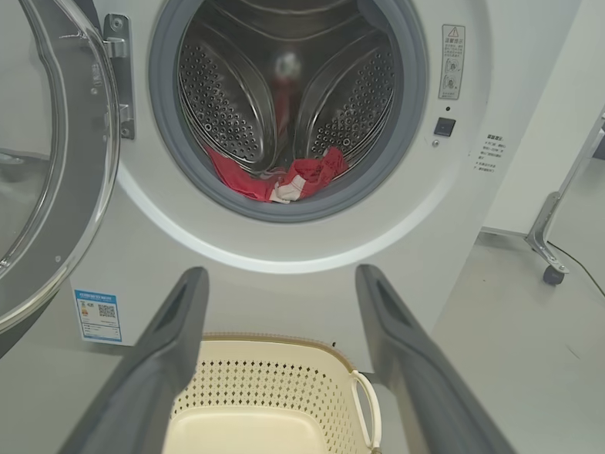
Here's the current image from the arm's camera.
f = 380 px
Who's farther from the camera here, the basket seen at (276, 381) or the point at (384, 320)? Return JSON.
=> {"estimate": "basket seen at (276, 381)"}
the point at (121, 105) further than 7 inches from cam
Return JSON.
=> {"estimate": true}
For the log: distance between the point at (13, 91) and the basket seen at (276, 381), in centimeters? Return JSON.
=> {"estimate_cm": 47.8}
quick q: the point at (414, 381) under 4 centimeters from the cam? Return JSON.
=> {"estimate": false}
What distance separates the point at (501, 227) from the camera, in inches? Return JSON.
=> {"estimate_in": 49.3}
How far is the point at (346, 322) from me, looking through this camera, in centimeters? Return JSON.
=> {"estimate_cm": 59.6}
